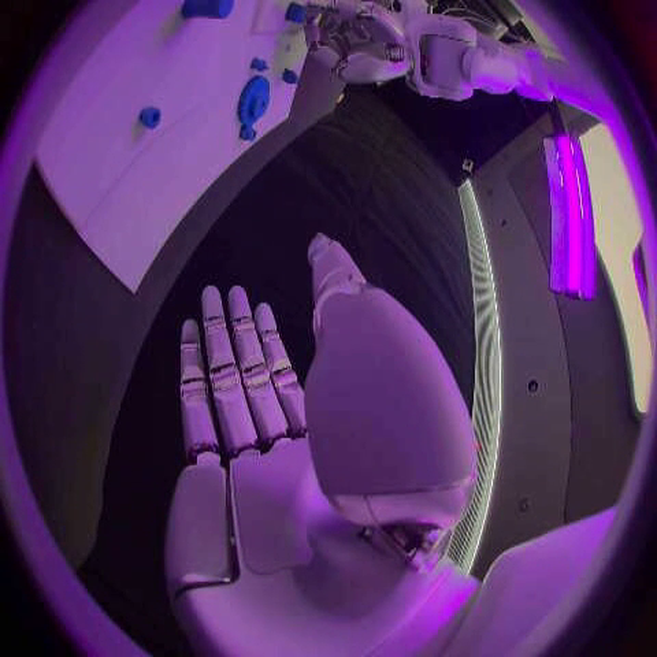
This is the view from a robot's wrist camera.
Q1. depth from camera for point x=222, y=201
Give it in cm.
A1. About 28.4 cm.

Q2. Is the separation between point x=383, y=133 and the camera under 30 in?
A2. No.

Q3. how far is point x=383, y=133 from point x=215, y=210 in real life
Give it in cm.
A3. About 165.2 cm.

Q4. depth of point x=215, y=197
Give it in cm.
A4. About 25.6 cm.

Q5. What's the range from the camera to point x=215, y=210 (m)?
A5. About 0.277 m.

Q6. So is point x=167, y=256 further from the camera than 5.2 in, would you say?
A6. Yes.

